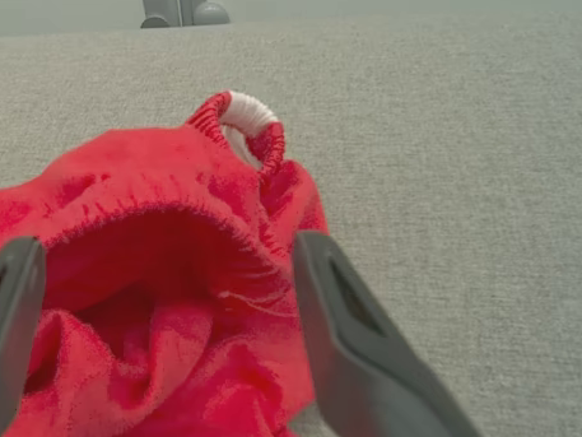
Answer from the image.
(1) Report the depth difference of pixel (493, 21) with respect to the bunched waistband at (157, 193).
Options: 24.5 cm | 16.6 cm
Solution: 24.5 cm
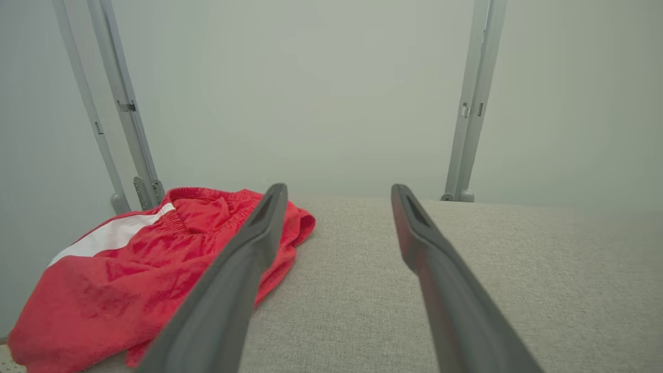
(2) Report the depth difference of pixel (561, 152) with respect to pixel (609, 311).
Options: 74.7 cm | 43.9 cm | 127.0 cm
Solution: 43.9 cm
